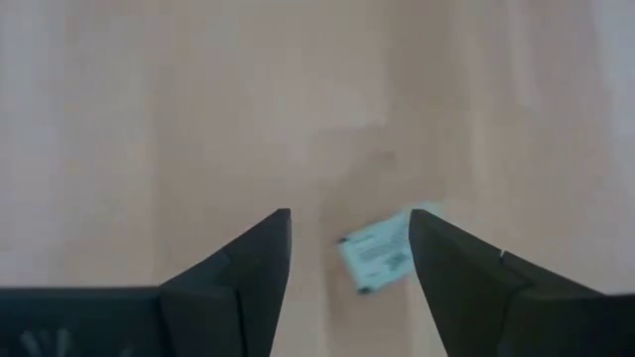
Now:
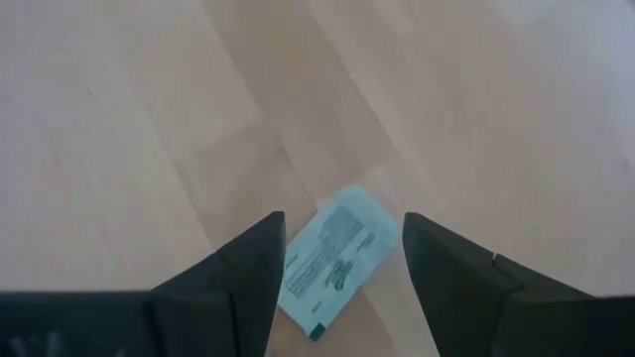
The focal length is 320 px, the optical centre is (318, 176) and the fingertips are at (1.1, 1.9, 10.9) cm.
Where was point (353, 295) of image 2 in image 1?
[399, 277]
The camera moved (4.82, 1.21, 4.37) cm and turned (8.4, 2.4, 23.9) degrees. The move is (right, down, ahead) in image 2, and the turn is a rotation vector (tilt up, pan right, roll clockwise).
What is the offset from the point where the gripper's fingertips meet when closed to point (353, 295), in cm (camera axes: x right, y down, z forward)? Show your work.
Same point in image 1: (399, 277)
Lens distortion: small
Without the rotation = (399, 277) rotated by (-8.4, -2.4, -23.9) degrees = (434, 287)
Shift in x = 434 - 353 = 81 px
Pixels from centre = 434 - 318 = 116 px
Depth = (focal length * move right - pixels from centre * move ahead) / shift = (320 * 4.82 - 116 * 4.37) / 81 = (1542.4 - 506.92) / 81 = 1035.48 / 81 = 12.8 cm
Right of the camera = (x - centre x) * depth / focal length = (353 - 318) * 12.8 / 320 = 1.4 cm
Down from the camera = (y - centre y) * depth / focal length = (295 - 176) * 12.8 / 320 = 4.8 cm
From the fingertips = (right, down, depth) - fingertips = (1.4, 4.8, 12.8) - (1.1, 1.9, 10.9) = (0.3, 2.9, 1.9) cm
Between the fingers? no
